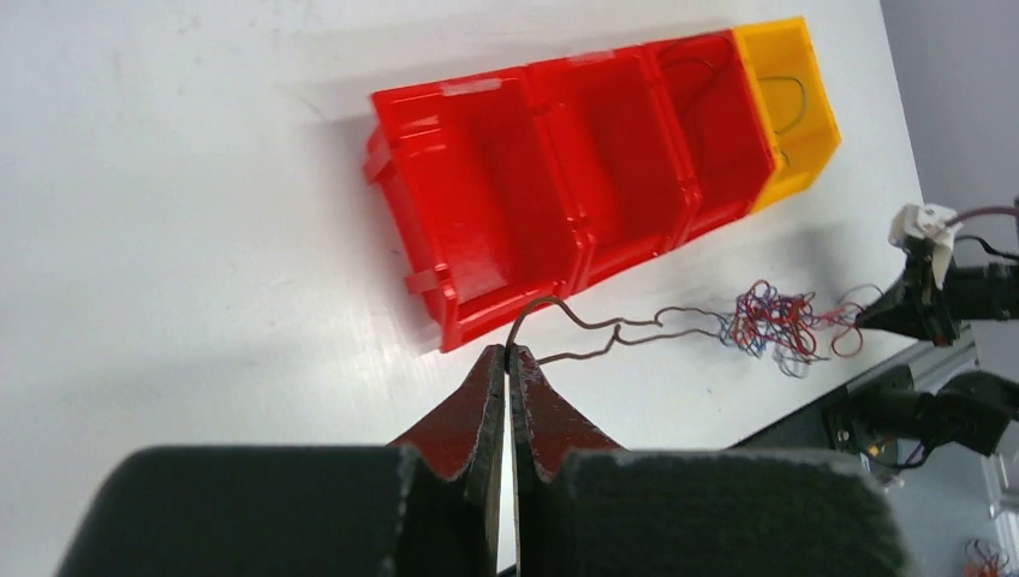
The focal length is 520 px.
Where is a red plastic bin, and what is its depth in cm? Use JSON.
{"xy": [462, 161], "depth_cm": 43.9}
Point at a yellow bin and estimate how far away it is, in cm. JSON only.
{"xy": [773, 42], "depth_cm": 55.1}
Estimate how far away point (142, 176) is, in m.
0.338
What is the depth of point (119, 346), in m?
0.325
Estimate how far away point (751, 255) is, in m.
0.596
